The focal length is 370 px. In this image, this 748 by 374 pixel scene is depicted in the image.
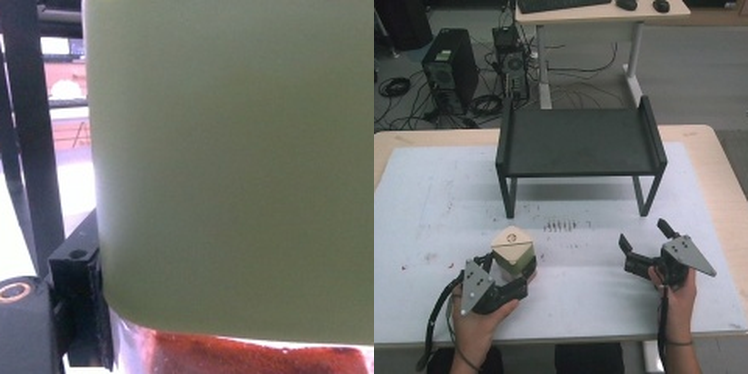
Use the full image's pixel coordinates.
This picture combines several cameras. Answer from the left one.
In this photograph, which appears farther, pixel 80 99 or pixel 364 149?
pixel 80 99

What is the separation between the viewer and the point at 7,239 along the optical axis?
10.24 inches

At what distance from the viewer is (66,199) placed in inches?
13.15

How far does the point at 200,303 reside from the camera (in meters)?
0.047

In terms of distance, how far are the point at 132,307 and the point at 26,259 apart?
0.203 metres

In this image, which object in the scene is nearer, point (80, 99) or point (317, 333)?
point (317, 333)

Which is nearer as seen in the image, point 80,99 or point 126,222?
point 126,222

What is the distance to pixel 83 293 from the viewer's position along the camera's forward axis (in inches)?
2.83

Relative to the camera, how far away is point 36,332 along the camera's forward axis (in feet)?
0.187

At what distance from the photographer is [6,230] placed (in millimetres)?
274

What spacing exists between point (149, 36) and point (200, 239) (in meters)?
0.023

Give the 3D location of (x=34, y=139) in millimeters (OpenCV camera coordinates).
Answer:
(-69, -22, 177)

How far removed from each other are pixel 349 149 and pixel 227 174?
1.4cm

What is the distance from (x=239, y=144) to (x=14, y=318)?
0.151ft

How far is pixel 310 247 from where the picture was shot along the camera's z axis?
0.139 feet

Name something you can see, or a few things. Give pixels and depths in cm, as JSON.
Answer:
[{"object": "jar", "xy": [298, 165], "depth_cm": 4.0}]

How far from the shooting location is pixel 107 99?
0.044 meters

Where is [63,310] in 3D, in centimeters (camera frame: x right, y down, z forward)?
(-2.3, 2.3, 7.1)
